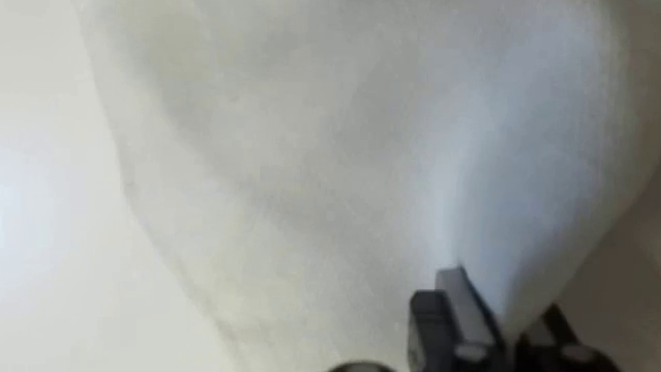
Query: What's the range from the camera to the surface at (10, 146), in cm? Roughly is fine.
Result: 21 centimetres
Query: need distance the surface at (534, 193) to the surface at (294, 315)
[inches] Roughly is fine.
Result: 3 inches
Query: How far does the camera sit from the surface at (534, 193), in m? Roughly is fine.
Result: 0.16 metres
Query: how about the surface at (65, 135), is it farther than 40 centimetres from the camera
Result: no
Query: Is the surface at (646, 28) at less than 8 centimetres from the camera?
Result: no
